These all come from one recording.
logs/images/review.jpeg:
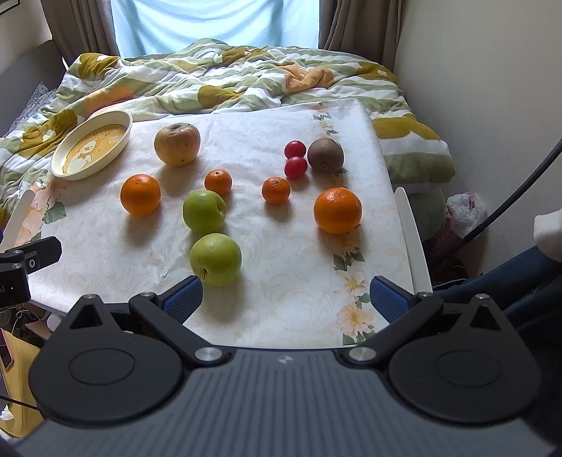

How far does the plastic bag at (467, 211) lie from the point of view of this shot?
64.3 centimetres
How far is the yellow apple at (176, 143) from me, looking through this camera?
33.0 centimetres
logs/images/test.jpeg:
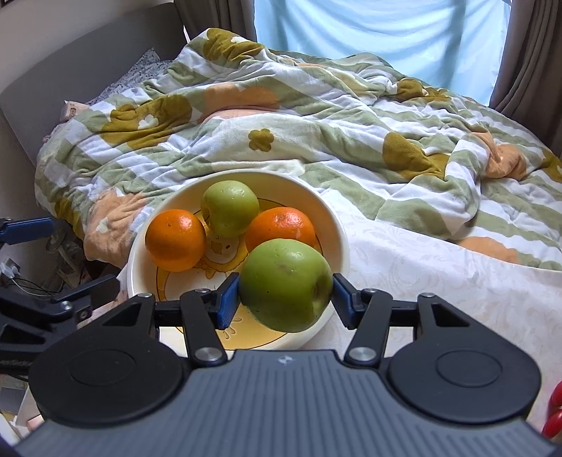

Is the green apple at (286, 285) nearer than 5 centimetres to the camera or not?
No
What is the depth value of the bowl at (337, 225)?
21.7 centimetres
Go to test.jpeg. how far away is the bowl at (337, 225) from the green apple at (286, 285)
11.8 centimetres
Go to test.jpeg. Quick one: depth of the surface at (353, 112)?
65.7 centimetres
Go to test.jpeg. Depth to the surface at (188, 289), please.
21.7 centimetres
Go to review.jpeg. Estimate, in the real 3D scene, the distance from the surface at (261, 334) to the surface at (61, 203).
39.6 centimetres
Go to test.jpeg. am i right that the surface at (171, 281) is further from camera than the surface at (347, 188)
No
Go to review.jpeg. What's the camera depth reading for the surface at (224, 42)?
124.0 centimetres
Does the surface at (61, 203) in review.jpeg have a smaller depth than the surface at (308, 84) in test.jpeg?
Yes
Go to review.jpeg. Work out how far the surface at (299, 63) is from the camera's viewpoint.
100.5 centimetres
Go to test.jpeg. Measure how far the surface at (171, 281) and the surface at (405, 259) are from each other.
22.1 centimetres
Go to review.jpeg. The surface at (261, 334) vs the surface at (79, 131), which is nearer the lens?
The surface at (261, 334)
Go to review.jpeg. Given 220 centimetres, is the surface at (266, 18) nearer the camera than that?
Yes
